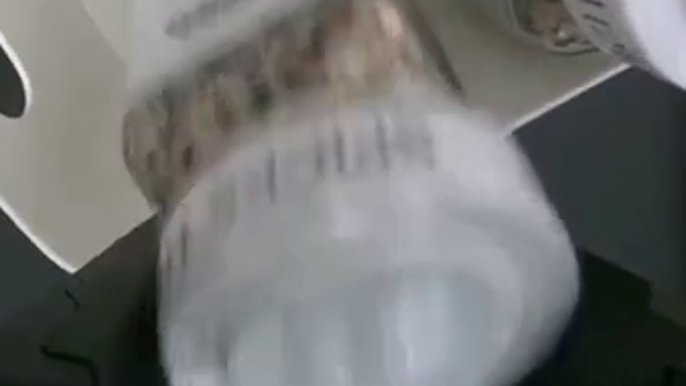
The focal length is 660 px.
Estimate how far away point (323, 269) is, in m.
0.063
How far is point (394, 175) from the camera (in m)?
0.063
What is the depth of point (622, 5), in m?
0.077
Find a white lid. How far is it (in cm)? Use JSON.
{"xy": [370, 299], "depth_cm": 6.5}
